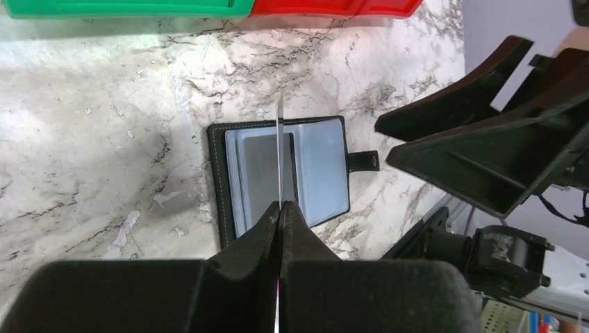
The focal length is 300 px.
**Question:** Do we move right or left to line up with the grey credit card?
**Answer:** Left.

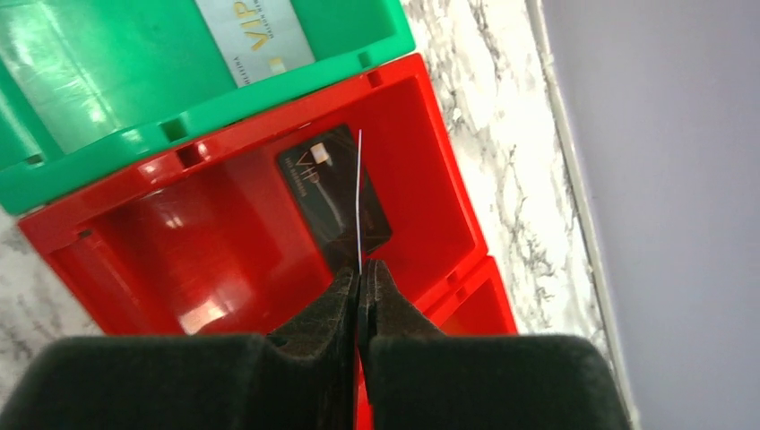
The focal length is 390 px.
**Question:** Do we move right or left to line up with the black card?
**Answer:** Left.

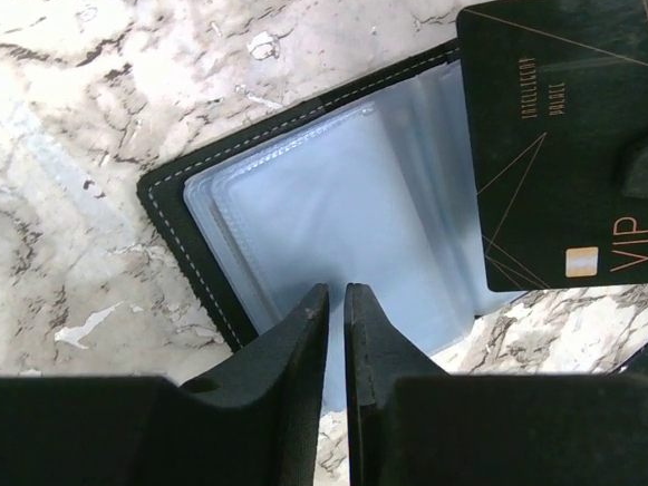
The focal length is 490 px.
**Question:** Do we move right or left to line up with the black VIP credit card?
**Answer:** Right.

